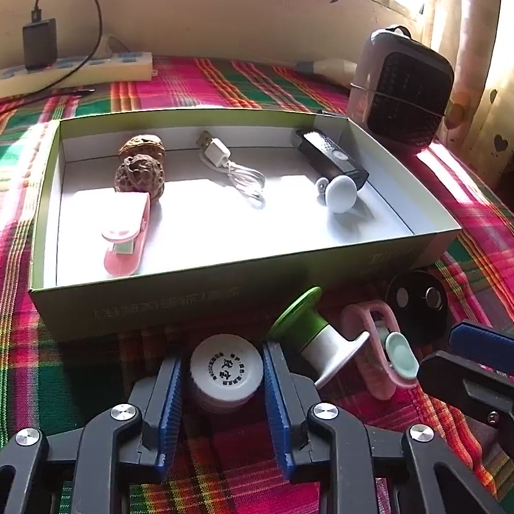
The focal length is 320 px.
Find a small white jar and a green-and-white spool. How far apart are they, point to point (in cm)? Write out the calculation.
Small white jar: at (224, 373), depth ≈ 11.0 cm
Green-and-white spool: at (314, 331), depth ≈ 12.2 cm
Gap in the image plane ≈ 3.8 cm
Depth gap = 12.2 − 11.0 = 1.2 cm
Total distance = √(gap in the image plane² + depth gap²) = √(3.8² + 1.2²) = 4.0 cm
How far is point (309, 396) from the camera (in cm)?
8.9
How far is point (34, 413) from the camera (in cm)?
10.4
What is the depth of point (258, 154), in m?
0.245
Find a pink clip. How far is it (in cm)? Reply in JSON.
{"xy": [379, 352], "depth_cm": 12.2}
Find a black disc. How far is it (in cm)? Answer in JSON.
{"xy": [418, 305], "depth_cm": 14.7}
